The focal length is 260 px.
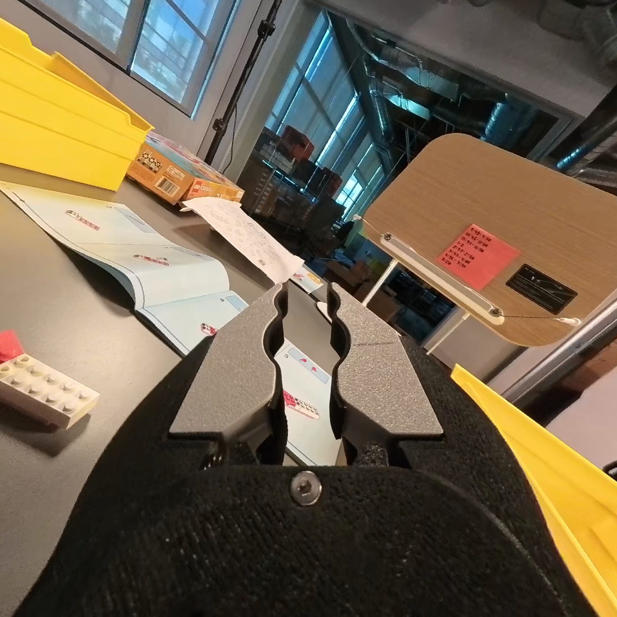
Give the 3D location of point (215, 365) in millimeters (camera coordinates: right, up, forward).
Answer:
(-30, -18, 83)

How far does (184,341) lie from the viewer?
21.0 cm

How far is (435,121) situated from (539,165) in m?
4.912

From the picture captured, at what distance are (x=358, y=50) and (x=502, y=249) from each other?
4937 mm

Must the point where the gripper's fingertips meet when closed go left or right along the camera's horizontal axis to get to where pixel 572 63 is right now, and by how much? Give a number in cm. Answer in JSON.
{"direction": "right", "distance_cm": 200.2}

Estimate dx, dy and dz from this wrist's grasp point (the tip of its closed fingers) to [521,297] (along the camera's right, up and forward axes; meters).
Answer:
(0.294, 0.001, 0.205)

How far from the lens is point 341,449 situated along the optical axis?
21.8cm

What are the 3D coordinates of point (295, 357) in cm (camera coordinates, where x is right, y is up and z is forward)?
(-1.5, -5.5, 29.0)

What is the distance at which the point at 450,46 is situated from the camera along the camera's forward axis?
2.259m

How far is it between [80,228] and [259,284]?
0.692ft

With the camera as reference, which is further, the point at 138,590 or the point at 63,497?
the point at 63,497

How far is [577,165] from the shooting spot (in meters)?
2.490

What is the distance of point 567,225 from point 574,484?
1.054 ft

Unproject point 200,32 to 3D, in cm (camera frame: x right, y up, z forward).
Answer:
(-109.1, 279.6, 262.0)

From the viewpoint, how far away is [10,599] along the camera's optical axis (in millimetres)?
82

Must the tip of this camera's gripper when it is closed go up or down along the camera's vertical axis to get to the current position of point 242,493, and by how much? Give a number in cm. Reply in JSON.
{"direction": "down", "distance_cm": 4.9}

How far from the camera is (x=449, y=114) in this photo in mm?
3648

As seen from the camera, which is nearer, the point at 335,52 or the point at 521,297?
the point at 521,297

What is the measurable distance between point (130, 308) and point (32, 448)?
0.379 ft

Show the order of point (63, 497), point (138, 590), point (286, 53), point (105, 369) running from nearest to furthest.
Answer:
point (138, 590) < point (63, 497) < point (105, 369) < point (286, 53)

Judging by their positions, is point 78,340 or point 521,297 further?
point 521,297

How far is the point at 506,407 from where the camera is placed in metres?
0.241

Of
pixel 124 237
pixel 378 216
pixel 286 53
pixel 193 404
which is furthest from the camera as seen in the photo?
pixel 286 53

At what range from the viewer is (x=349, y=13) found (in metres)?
2.560

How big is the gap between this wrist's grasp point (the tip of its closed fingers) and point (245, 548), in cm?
12.3

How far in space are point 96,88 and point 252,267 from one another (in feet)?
1.044

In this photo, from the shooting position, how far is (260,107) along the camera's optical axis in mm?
3138
